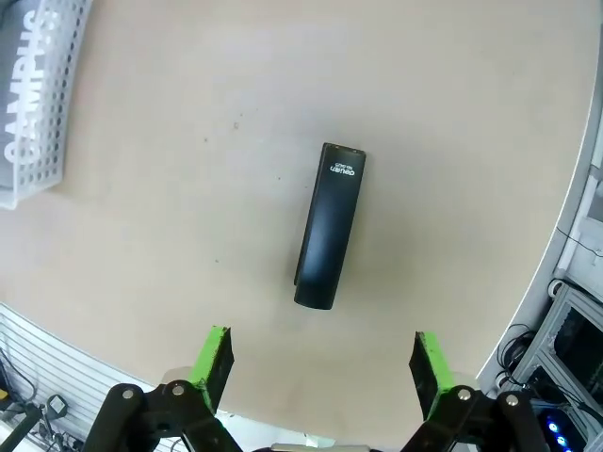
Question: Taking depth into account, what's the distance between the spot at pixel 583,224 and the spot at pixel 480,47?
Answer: about 54.2 in

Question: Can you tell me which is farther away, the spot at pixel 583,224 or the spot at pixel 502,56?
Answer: the spot at pixel 583,224

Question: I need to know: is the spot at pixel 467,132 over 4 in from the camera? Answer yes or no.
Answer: yes

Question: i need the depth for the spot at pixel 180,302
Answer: about 11.8 in

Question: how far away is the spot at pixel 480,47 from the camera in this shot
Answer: about 8.7 in

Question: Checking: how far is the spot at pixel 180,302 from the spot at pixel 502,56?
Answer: about 14.2 in

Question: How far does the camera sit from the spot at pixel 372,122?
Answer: about 9.7 in

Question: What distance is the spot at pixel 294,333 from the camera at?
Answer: about 11.9 in

